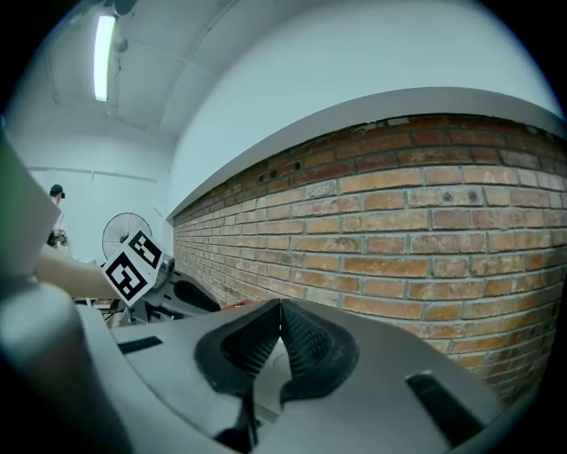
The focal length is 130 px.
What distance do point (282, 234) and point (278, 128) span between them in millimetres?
358

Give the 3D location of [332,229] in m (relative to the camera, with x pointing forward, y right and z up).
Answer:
(0.385, 0.145, -0.002)

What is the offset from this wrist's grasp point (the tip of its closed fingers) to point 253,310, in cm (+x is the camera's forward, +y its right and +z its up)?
(-2.2, -1.4, -0.5)

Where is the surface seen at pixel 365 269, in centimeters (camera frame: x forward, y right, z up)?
(32.1, 22.0, -11.0)

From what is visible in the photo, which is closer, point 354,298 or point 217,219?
point 354,298

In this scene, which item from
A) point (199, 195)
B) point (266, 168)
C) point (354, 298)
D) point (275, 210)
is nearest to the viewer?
point (354, 298)

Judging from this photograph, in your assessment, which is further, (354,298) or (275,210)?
(275,210)

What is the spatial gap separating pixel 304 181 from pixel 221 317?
45.3 centimetres

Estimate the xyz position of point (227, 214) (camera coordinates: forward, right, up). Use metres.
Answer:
(0.749, -0.333, 0.084)

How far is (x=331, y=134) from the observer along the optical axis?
0.387 metres

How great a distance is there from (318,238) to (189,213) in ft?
4.723

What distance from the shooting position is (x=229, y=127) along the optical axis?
550mm

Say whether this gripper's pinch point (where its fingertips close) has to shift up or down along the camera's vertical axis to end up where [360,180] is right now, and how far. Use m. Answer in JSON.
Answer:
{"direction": "up", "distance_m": 0.190}

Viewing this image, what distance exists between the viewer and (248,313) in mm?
79

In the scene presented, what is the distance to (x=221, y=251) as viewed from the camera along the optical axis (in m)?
0.774

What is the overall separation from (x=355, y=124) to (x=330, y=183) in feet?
0.634

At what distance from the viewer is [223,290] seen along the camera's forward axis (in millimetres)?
747

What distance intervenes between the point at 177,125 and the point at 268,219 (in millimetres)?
2877

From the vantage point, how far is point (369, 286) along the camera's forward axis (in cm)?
30.9

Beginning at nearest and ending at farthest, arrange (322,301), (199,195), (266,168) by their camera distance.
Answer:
(322,301)
(266,168)
(199,195)

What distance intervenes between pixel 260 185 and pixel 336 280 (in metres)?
0.490

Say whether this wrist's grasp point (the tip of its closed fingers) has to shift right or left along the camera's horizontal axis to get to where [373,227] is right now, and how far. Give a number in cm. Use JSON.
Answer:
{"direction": "right", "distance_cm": 24.3}

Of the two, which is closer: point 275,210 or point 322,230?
point 322,230

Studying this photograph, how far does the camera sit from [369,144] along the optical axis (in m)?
0.316

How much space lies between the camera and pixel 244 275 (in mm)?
622

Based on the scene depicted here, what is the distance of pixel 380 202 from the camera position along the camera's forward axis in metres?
0.305

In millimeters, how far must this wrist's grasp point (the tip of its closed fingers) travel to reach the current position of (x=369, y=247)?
317
